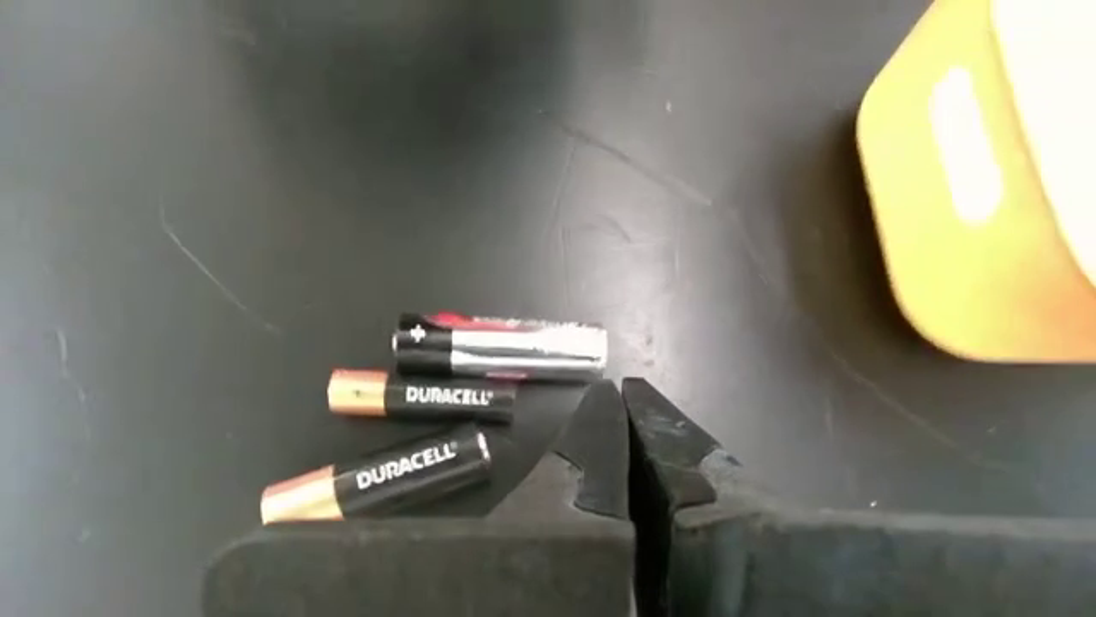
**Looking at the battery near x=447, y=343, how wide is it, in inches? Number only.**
0.5

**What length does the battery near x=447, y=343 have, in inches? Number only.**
1.9

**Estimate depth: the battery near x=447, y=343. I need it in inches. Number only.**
4.7

